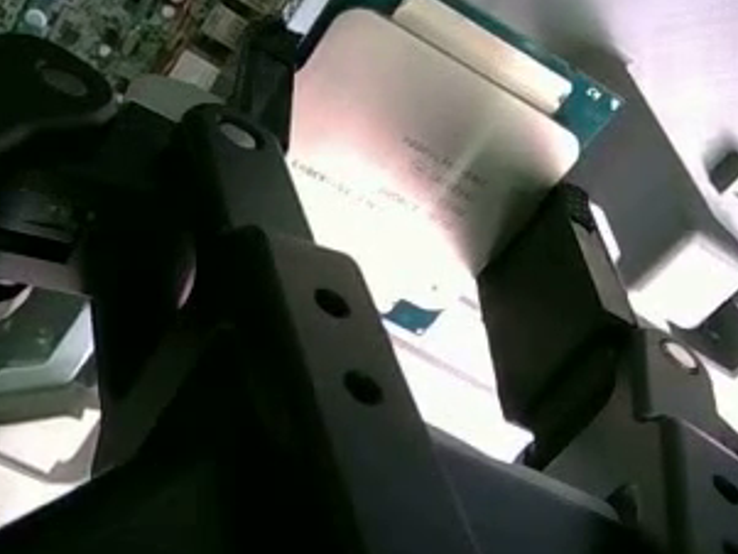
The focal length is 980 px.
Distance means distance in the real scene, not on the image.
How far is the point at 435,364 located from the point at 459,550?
0.403 metres

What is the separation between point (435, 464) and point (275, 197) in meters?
0.039

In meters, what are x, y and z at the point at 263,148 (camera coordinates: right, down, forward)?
(-0.013, -0.015, 0.115)

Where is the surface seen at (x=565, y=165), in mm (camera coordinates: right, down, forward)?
(30, -17, 152)

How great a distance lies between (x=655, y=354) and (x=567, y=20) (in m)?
0.284

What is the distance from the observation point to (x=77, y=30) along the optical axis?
0.360 meters

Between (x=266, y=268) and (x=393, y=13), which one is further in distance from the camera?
(x=393, y=13)

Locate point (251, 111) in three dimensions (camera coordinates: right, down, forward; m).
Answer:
(-0.016, -0.023, 0.134)

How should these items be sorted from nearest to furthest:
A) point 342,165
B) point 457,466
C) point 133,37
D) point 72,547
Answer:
point 72,547
point 457,466
point 342,165
point 133,37

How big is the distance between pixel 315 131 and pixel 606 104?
49 millimetres

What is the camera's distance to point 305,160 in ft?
0.487

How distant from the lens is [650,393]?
11.4 cm

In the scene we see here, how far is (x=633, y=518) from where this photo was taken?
97 mm

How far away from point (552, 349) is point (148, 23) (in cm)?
27.3

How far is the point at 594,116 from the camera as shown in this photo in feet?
0.524

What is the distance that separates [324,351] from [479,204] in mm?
74

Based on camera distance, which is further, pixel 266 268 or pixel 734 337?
pixel 734 337

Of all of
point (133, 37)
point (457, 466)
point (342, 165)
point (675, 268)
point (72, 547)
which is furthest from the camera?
point (133, 37)

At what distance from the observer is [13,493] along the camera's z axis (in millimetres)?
295

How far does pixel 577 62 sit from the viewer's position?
0.392m

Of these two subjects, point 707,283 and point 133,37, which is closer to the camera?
point 707,283

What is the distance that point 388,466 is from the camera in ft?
0.248

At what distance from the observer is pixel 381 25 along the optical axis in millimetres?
145
